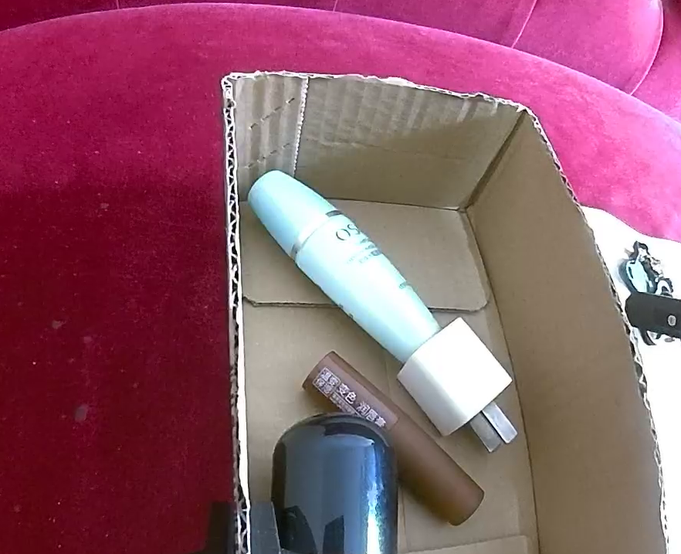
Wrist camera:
the pale green bottle seen at 344,262 camera depth	167 mm.
the cardboard box seen at 585,354 camera range	149 mm.
measured depth of point 445,17	396 mm.
